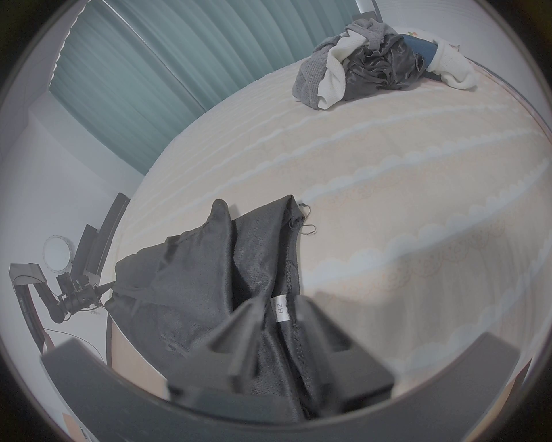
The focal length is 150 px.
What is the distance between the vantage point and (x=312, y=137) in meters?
0.189

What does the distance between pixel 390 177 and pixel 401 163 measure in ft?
0.074

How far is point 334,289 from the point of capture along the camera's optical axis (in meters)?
0.098

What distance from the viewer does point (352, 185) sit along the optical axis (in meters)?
0.130

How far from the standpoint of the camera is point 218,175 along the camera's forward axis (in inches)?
10.10

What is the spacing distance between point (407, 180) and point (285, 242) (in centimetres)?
12.6

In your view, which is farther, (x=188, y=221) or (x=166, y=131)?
(x=166, y=131)

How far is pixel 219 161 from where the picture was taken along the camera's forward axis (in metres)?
0.287

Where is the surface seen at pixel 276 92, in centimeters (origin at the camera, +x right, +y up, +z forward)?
(0.2, 40.8, 38.1)

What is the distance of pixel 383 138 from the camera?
135 millimetres

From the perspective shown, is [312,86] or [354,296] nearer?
[354,296]

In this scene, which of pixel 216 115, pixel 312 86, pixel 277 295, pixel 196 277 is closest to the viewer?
pixel 277 295

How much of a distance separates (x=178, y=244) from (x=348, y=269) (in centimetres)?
22.9

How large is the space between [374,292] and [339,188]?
95 mm

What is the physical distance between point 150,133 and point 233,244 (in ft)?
7.561

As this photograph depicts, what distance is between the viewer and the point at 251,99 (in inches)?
18.07

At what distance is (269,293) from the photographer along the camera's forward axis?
108mm

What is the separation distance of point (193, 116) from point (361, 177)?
1.875 metres

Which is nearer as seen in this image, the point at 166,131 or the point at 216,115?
the point at 216,115

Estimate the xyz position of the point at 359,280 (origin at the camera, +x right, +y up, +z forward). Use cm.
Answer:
(6.0, -4.2, 9.3)

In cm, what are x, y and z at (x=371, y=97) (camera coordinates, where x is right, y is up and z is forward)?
(16.3, 21.0, 18.0)

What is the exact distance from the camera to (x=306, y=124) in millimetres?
212

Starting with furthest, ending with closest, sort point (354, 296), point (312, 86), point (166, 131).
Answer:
point (166, 131) → point (312, 86) → point (354, 296)
